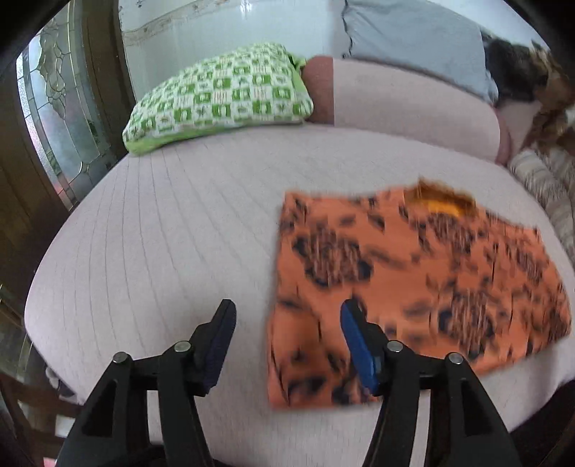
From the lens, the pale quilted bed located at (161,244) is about ten inches away.
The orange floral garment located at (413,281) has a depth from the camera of seven inches.
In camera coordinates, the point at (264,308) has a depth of eight inches.
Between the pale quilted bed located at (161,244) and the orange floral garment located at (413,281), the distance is twelve inches.
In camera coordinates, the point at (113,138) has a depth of twenty-eight inches.
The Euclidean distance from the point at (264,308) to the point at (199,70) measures twenty-three inches.
